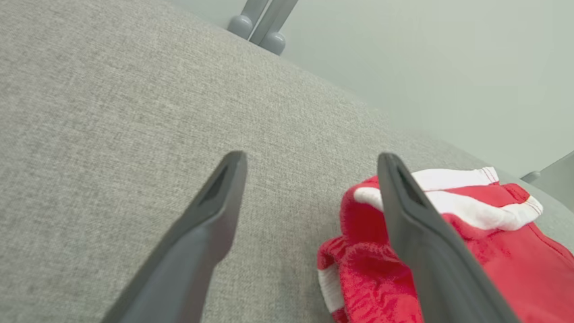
The z-distance from the camera to the spot at [419, 246] is 0.08 m.
The spot at [426, 111] and the spot at [301, 286] sit about 0.72 m from each other.
A string stretched from the spot at [365, 4] to the spot at [294, 197] would measure 0.50 m.
From where the picture was taken, the spot at [71, 133] is about 0.14 m away.
Going straight from the spot at [419, 246] to the spot at [152, 237] covers 0.10 m.
Of the pair the spot at [152, 237] and the spot at [294, 197], the one farther out is the spot at [294, 197].
The spot at [426, 111] sits 0.77 m from the camera.
Along the camera's viewing axis, the spot at [301, 286] is 0.15 m out.
